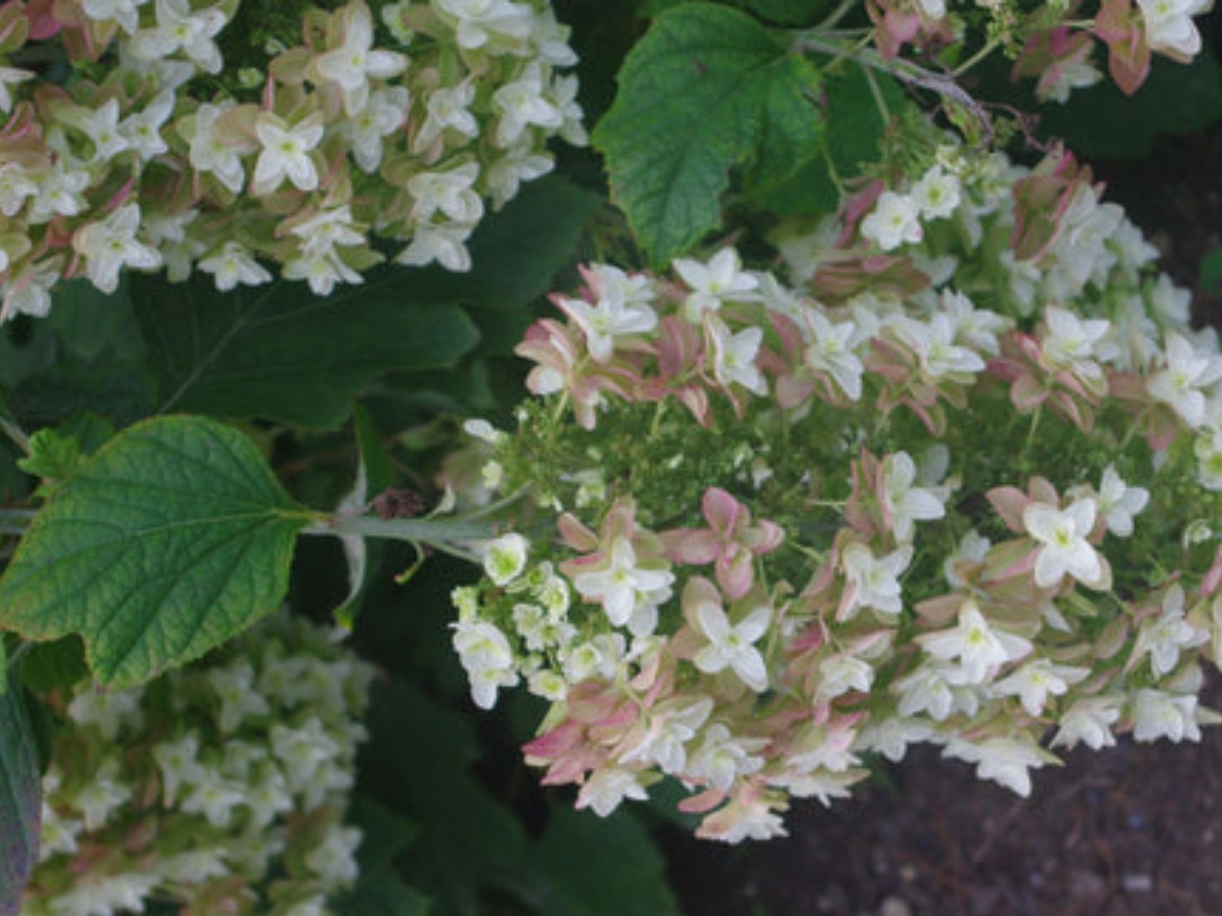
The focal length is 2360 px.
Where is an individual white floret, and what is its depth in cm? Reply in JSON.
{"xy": [1002, 761], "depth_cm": 66.5}
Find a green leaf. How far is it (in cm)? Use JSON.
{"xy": [290, 347], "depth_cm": 78.1}
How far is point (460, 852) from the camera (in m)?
1.038
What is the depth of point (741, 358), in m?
0.617
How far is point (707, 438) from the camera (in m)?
0.639
